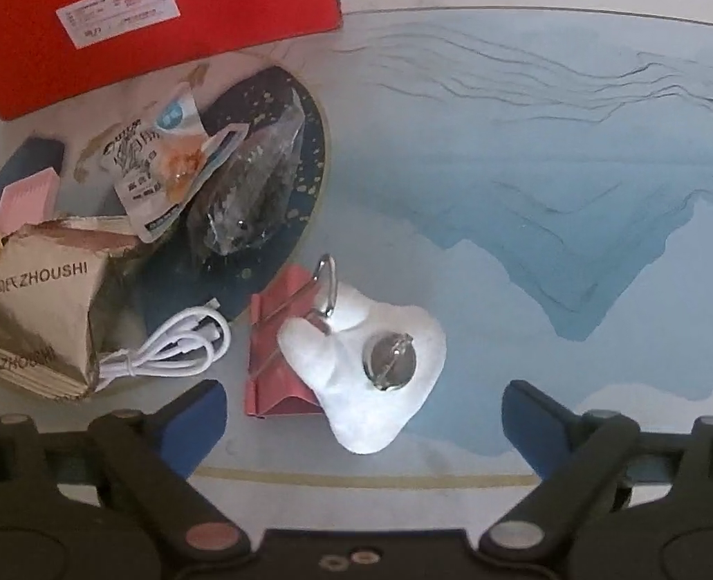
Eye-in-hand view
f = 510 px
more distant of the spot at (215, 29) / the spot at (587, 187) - the spot at (215, 29)
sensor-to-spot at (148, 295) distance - 22.4 cm
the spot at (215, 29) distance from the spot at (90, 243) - 17.5 cm
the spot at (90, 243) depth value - 20.4 cm
